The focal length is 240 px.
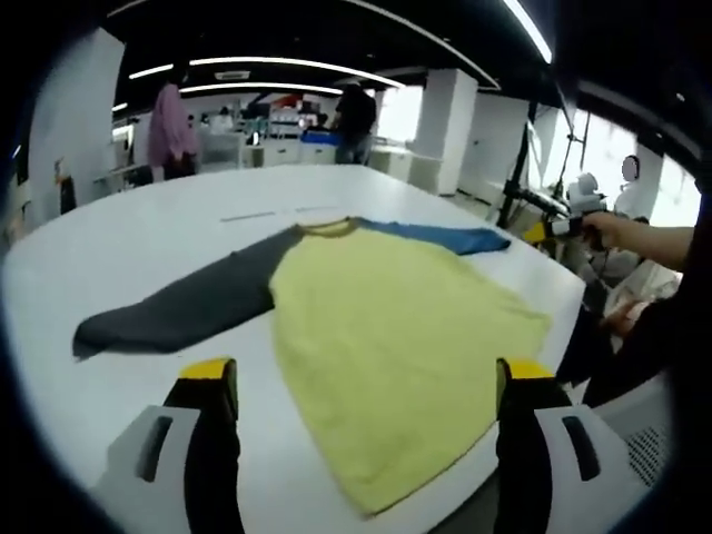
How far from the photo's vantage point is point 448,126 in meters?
3.58

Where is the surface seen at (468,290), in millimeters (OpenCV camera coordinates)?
(160, 47, 342)

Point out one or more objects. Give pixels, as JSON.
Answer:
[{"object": "white tabletop", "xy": [134, 234]}]

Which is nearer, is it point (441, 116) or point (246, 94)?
point (441, 116)

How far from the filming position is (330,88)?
16.290 ft

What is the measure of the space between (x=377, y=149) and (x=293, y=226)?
2857 millimetres

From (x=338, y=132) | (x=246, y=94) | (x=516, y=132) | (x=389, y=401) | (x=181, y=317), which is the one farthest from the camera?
(x=246, y=94)

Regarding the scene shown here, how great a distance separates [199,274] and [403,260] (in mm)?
320

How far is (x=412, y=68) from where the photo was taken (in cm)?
365.7

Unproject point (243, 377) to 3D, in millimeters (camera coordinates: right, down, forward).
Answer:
(-111, 106, 173)

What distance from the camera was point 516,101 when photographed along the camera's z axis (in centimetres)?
316.3

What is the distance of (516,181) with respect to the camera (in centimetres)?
74.2

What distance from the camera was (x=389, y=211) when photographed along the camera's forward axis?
1.986 feet

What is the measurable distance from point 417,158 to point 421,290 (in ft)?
11.31

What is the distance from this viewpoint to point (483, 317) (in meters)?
0.29

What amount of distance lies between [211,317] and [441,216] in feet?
1.99

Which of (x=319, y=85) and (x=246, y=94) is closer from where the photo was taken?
(x=246, y=94)

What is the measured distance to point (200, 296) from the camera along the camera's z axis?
0.24 meters
